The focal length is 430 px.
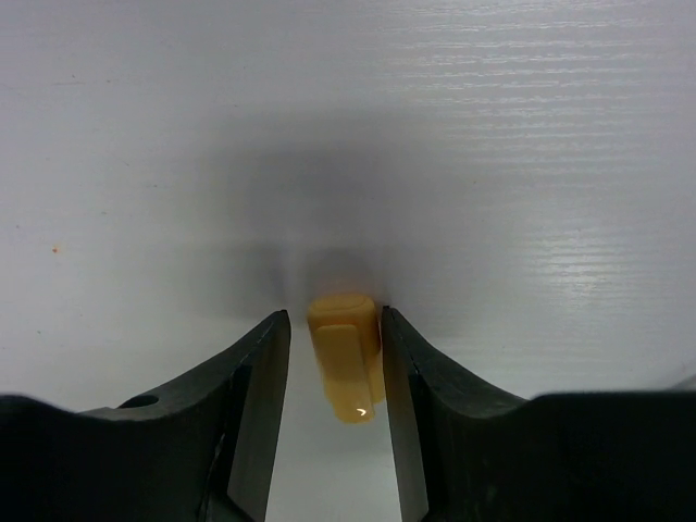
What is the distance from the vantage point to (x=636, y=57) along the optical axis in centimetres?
11.3

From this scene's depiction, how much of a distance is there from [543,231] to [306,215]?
2.98 inches

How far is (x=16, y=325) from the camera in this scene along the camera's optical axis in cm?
17.6

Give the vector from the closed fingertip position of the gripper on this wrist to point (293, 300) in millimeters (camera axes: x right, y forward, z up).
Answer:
(-15, 7, 6)

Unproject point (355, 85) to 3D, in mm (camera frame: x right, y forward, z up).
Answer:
(1, 124, 52)

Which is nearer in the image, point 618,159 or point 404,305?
point 618,159

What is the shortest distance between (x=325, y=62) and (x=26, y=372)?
0.183 meters

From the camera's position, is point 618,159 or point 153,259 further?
point 153,259

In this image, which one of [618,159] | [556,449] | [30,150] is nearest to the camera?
[556,449]

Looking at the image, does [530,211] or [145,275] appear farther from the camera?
[145,275]

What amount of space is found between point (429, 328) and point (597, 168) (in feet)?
0.242

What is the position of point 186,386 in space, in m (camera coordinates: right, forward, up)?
(-0.032, 0.082, -0.024)

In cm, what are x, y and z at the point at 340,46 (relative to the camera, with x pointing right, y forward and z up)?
(-0.3, 12.0, 6.1)

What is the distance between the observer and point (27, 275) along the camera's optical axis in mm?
165

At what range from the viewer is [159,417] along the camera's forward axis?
6.0cm

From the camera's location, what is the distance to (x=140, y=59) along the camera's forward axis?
127 millimetres

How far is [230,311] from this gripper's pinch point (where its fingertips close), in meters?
0.042

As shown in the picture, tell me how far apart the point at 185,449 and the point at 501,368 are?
0.419 feet

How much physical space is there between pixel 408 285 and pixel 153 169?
0.307 ft

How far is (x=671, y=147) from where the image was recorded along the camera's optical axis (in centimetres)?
12.1

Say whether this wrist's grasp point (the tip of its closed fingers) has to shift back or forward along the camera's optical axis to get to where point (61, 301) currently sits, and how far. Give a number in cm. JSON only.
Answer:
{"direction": "forward", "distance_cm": 1.9}

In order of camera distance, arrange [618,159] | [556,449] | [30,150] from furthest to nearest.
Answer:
[30,150] > [618,159] > [556,449]

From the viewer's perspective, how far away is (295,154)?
134 millimetres

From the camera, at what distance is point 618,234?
13.2 cm

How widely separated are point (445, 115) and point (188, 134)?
7.9 cm

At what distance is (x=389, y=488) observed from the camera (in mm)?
190

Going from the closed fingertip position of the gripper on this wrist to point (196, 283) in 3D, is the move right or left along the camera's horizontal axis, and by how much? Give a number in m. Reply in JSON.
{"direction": "left", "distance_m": 0.051}
